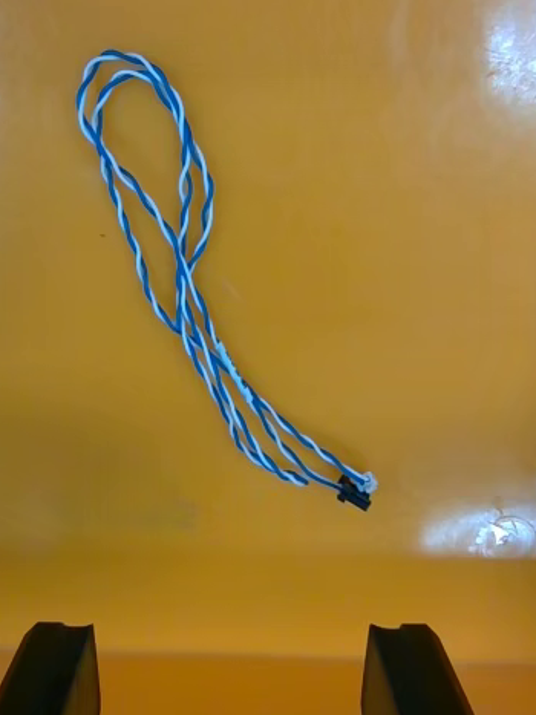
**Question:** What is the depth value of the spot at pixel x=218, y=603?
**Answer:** Its depth is about 21.9 centimetres.

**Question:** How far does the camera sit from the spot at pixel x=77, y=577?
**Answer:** Approximately 21.6 centimetres.

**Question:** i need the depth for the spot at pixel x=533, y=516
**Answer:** Around 20.6 centimetres.

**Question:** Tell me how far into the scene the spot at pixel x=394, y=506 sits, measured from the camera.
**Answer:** Roughly 20.5 centimetres.

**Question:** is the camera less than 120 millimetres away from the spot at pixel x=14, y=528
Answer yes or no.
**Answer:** no

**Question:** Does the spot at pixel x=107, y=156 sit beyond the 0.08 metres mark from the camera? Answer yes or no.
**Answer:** yes

